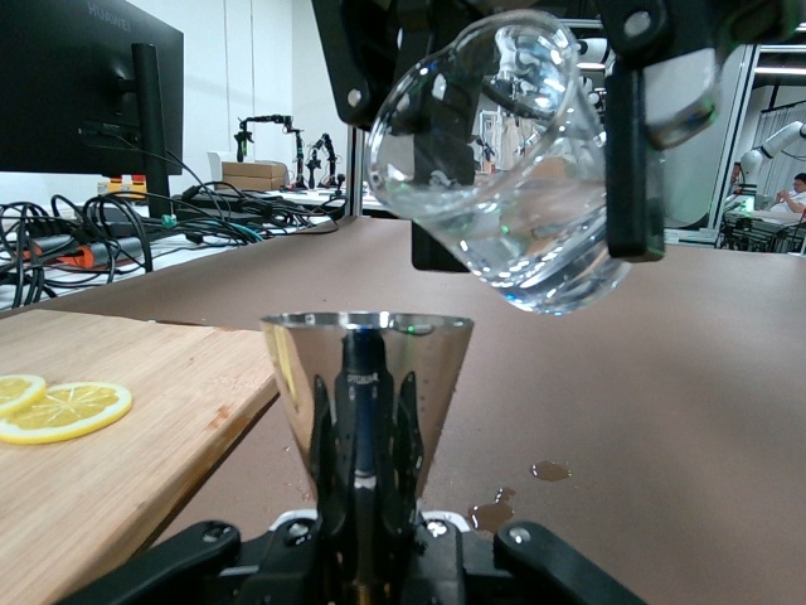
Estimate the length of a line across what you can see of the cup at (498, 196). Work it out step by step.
Real span ≈ 12.3 cm
Edge pixels: (451, 45), (534, 312)
Span in pixels = sqrt((534 - 451)^2 + (312 - 45)^2) = 280 px
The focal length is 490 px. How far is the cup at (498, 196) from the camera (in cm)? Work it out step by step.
Depth = focal length * real span / span in pixels = 490 * 12.3 / 280 = 21.5 cm
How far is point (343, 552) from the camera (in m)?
0.106
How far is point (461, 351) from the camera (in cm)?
11.2
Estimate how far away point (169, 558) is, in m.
0.104
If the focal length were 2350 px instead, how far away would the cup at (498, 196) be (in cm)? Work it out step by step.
Depth = focal length * real span / span in pixels = 2350 * 12.3 / 280 = 103.2 cm
